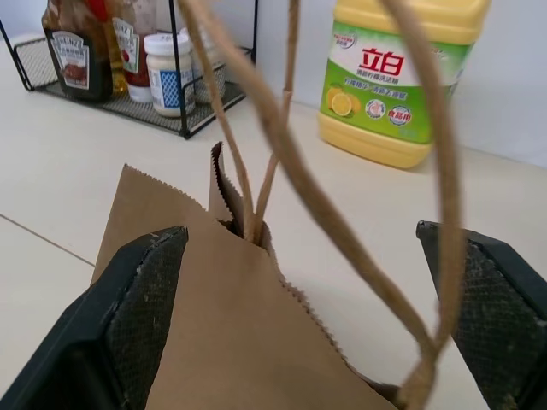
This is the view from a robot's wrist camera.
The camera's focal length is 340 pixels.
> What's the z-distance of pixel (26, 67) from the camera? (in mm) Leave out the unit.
520
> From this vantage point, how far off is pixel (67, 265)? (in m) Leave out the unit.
0.265
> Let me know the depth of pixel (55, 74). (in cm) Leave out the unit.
55.2
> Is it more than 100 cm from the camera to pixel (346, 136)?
no
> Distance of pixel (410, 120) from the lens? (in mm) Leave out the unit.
372
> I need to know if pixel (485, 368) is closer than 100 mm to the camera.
yes
